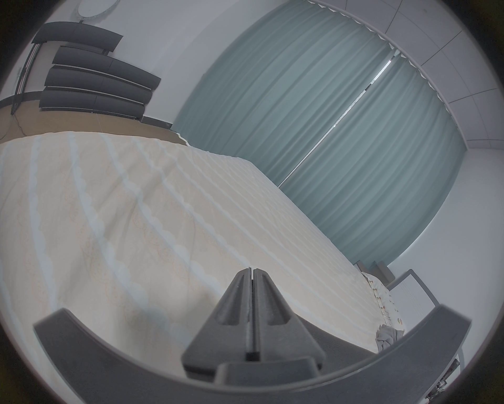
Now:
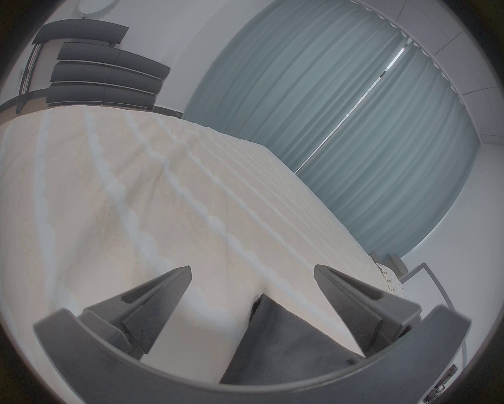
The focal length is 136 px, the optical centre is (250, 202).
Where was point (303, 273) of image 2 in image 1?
hidden
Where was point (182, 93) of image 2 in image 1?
[172, 104]
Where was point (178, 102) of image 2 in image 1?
[168, 113]
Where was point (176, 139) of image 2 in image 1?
[152, 166]
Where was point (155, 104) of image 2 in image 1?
[144, 114]
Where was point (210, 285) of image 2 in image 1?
[171, 305]
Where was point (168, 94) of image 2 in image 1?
[157, 104]
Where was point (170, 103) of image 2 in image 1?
[159, 114]
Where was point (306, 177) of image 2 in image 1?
[291, 190]
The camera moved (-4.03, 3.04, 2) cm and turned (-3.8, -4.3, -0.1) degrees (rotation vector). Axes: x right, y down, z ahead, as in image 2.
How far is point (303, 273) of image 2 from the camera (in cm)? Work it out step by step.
In image 1: hidden, so can't triangulate
Depth ≈ 19.2 cm
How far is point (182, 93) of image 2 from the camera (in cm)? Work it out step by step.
In image 1: (172, 104)
Lens distortion: too large to triangulate
Depth ≈ 132.3 cm
